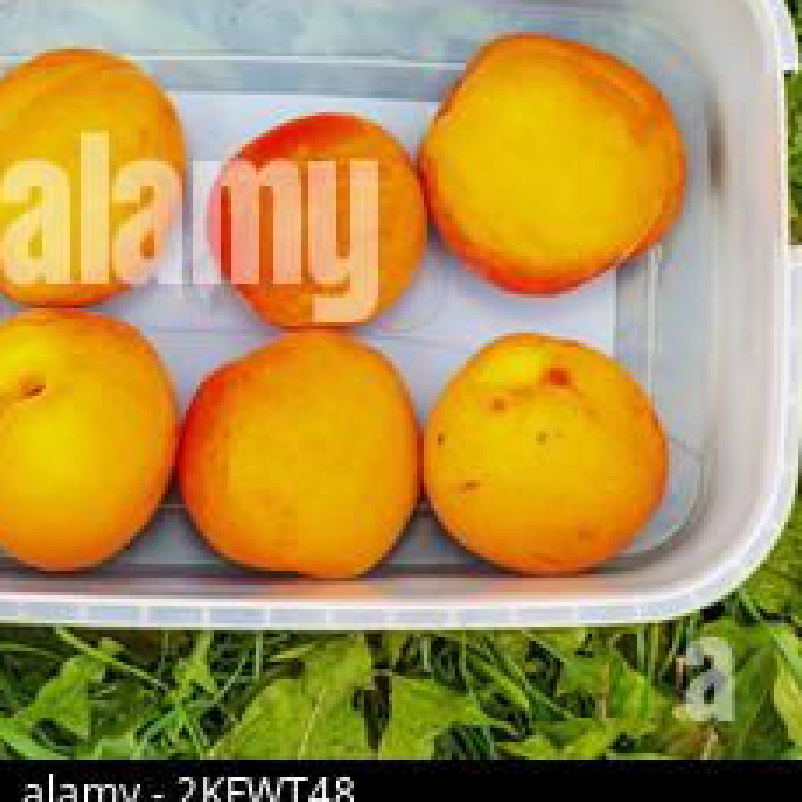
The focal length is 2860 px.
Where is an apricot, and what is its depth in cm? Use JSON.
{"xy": [551, 162], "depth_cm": 53.7}
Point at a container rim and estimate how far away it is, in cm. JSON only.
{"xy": [183, 611], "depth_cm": 53.4}
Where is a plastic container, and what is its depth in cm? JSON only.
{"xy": [225, 78], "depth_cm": 58.4}
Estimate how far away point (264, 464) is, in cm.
52.7
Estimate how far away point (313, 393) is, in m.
0.530
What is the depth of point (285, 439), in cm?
52.6
